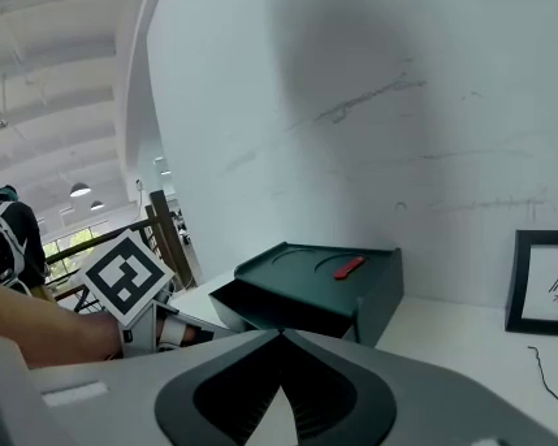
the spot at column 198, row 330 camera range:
169 mm
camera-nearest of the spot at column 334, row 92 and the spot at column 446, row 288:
the spot at column 446, row 288
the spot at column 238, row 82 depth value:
382 mm
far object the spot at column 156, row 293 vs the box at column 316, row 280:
the box at column 316, row 280
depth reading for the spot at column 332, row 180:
298 mm
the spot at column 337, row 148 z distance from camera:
275 mm
